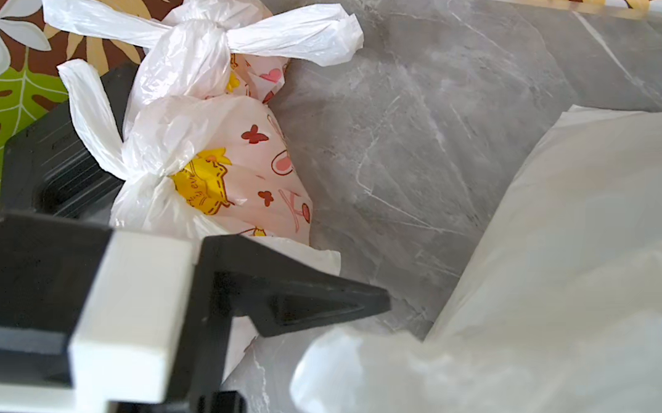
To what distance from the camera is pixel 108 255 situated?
10.8cm

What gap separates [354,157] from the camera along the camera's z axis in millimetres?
487

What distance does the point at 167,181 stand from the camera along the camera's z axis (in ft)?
1.21

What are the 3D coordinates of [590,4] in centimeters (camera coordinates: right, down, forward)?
(32.3, -23.5, 48.2)

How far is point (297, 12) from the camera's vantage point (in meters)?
0.41

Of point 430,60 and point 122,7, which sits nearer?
point 430,60

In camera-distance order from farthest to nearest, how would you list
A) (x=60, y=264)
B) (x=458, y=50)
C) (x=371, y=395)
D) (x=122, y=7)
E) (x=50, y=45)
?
(x=122, y=7)
(x=50, y=45)
(x=458, y=50)
(x=371, y=395)
(x=60, y=264)

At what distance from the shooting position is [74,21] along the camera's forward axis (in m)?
0.45

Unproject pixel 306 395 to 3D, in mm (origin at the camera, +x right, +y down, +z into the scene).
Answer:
(-7, 53, 133)

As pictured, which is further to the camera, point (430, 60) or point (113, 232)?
point (430, 60)

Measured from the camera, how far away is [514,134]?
42.7 centimetres

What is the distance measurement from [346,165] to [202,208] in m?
0.18

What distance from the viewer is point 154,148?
36.7cm

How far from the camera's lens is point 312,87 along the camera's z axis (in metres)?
0.56

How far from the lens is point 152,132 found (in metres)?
0.37

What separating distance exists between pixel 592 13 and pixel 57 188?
71.3cm

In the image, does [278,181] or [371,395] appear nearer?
[371,395]

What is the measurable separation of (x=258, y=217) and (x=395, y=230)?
13.8 centimetres

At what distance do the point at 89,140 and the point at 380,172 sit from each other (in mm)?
295

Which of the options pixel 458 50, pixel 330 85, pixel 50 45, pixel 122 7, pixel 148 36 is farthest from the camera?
pixel 122 7

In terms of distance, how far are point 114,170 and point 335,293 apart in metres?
0.30

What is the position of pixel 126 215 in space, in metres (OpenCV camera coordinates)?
(-0.172, 0.006, 0.359)

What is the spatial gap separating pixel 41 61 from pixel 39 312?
2.359ft
